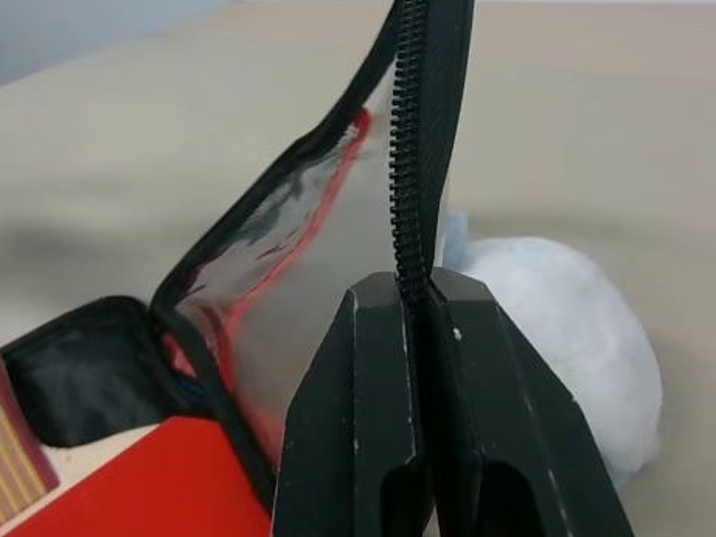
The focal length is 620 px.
Measure the case at 429,45 to the point at 474,359, straight line. Answer: Approximately 4.5 centimetres.
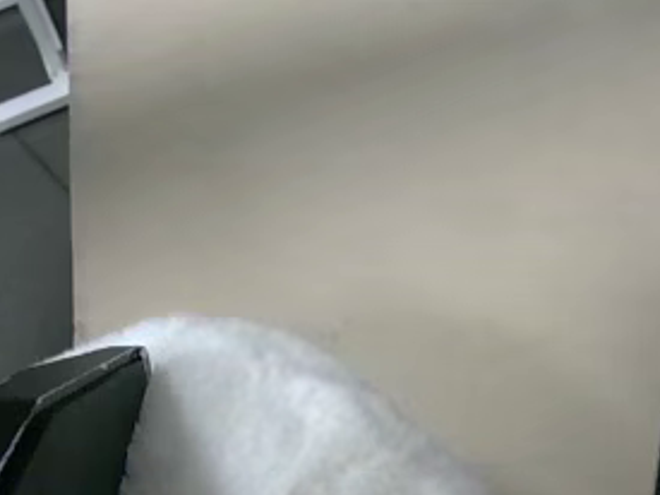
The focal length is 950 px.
Measure the point at 56,448 to the point at 447,73, straight line. Answer: Approximately 18.1 centimetres.
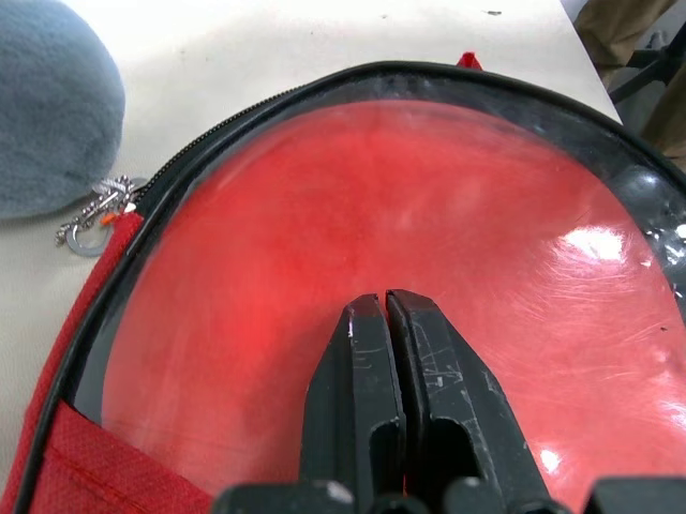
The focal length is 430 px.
Measure the point at 286,161 to the point at 225,57, straight line. Answer: Approximately 9.1 centimetres.
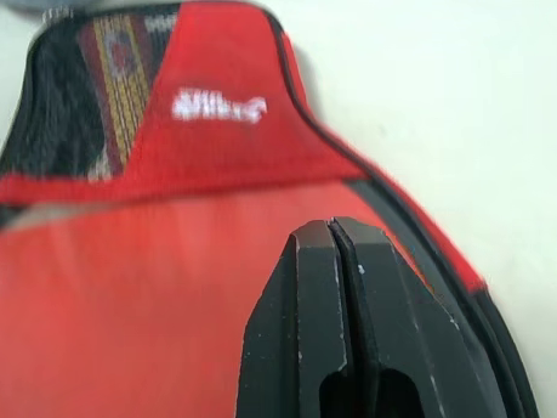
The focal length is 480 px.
Measure the point at 171,56 to the table tennis paddle at 114,78, straight line. Answer: Approximately 2.5 centimetres.
